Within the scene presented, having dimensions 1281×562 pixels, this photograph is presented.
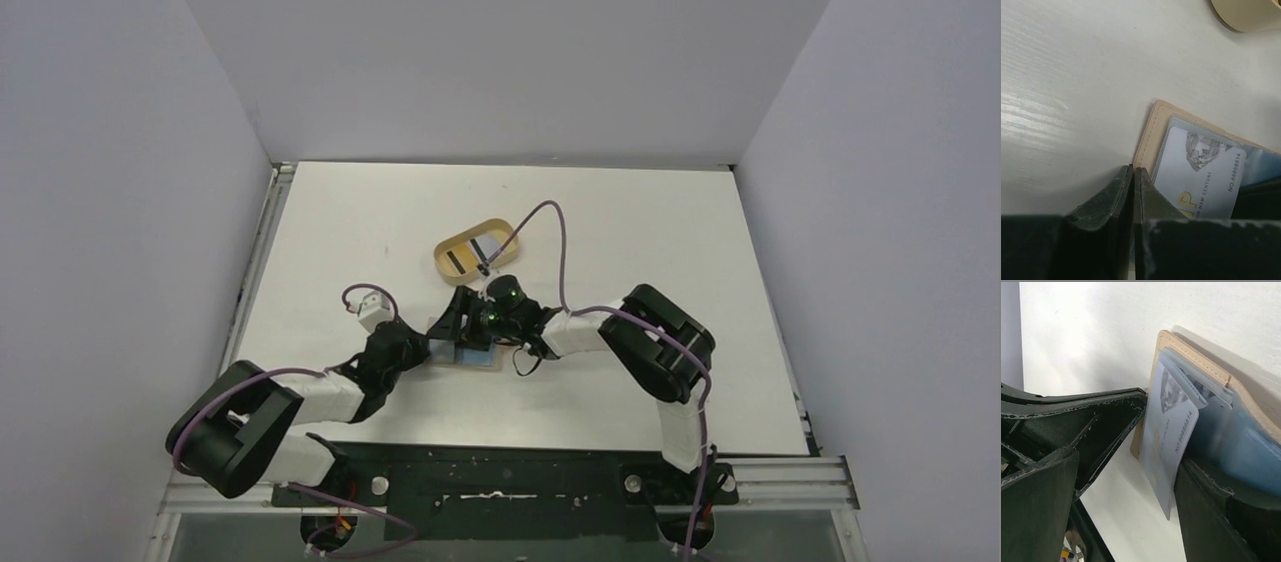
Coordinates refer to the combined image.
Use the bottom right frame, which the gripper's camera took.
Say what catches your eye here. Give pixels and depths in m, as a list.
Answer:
- card [1168, 440]: 0.139 m

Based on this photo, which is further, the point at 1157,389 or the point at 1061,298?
the point at 1061,298

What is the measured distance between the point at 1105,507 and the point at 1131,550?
0.183 feet

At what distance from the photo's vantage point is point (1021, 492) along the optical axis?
0.250 ft

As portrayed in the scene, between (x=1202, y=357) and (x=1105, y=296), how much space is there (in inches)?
4.76

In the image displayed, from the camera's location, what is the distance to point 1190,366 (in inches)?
5.25

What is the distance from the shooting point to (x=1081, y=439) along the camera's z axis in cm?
17.1

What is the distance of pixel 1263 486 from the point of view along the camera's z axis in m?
0.106

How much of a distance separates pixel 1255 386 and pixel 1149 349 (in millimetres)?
81

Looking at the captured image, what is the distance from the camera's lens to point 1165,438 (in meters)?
0.143

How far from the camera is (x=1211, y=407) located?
0.126 meters

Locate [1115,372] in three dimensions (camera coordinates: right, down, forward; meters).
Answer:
(-0.023, -0.043, 0.217)

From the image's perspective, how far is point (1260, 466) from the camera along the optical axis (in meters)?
0.107

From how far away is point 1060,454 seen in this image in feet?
0.402

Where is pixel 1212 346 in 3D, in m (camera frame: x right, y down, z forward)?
(0.038, -0.040, 0.134)

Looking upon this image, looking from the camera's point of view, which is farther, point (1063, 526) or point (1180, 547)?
point (1180, 547)

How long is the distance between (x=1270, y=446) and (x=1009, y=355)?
0.551 metres

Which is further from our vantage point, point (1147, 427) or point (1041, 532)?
point (1147, 427)
